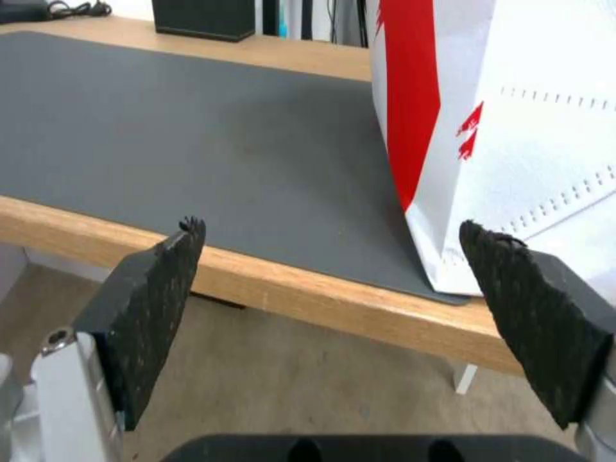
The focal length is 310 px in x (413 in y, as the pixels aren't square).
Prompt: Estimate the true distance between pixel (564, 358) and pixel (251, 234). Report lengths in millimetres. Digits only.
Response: 209

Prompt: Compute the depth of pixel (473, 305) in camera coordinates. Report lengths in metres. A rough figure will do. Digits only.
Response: 0.23

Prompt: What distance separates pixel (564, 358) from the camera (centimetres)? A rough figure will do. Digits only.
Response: 8

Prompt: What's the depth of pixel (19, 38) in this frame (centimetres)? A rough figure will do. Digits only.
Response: 57

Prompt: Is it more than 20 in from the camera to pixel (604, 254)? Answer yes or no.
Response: no

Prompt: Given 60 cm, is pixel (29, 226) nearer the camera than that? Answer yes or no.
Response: yes

